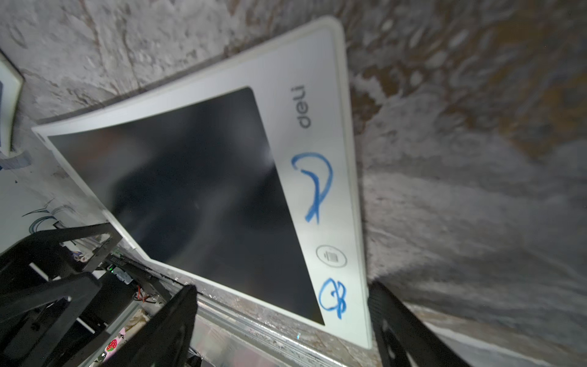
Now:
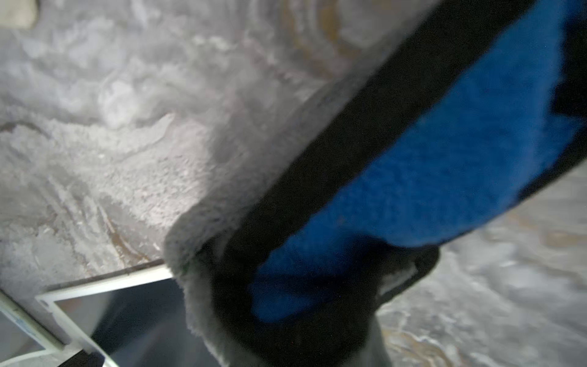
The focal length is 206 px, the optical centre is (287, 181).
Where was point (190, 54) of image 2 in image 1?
out of view
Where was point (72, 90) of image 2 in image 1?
out of view
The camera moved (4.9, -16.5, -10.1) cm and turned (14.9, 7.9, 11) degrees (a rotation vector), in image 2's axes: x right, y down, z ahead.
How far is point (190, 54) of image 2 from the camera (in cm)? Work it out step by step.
Match in image 1: out of view, so can't triangulate
Depth ≈ 7.1 cm
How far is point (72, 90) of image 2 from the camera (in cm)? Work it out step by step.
Match in image 1: out of view, so can't triangulate
Depth ≈ 8.8 cm
